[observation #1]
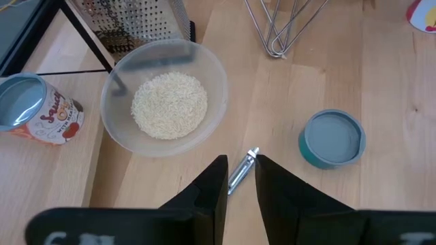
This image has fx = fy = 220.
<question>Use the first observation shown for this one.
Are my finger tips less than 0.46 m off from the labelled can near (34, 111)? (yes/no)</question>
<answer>yes</answer>
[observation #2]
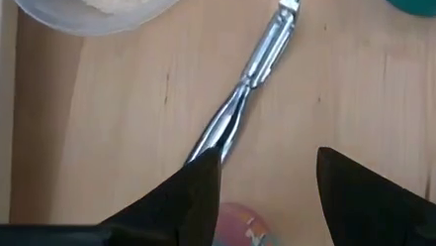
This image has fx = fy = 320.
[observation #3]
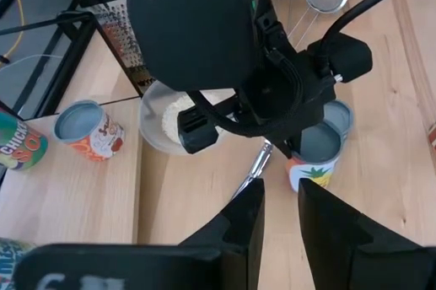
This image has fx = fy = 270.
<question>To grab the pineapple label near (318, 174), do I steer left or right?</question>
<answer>right</answer>
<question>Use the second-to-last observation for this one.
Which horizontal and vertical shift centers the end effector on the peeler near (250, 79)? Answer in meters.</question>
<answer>left by 0.003, up by 0.000</answer>
